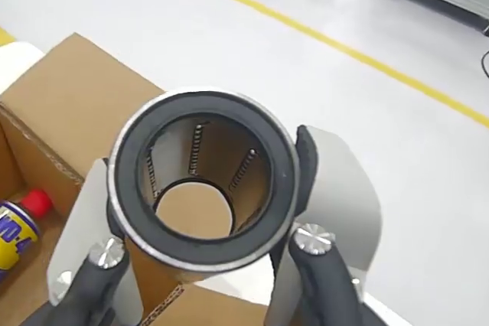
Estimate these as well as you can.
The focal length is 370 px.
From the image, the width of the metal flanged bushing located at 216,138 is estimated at 5 cm.
